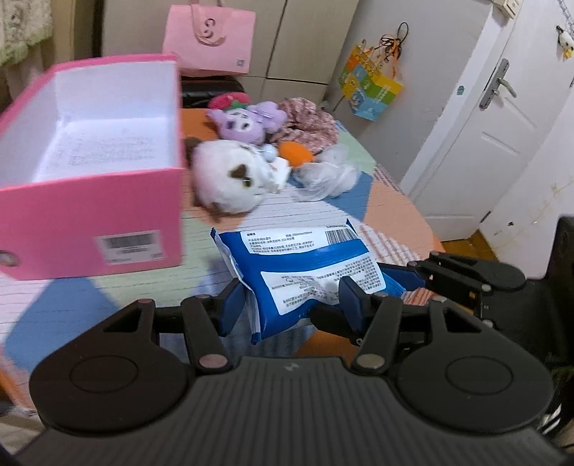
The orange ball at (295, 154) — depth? About 13.1 inches
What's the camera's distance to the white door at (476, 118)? About 28.7 inches
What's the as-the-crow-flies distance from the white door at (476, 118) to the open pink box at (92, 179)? About 41.2 inches
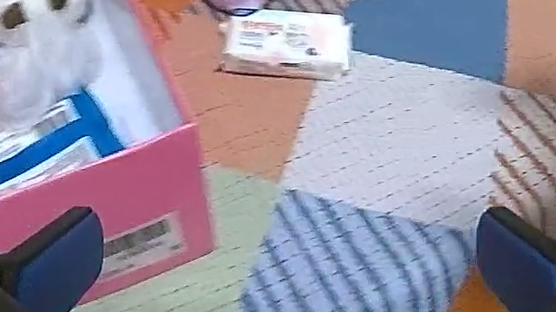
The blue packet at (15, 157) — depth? About 14.0 inches
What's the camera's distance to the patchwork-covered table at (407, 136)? About 15.4 inches
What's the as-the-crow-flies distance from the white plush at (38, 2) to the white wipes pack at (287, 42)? About 6.7 inches
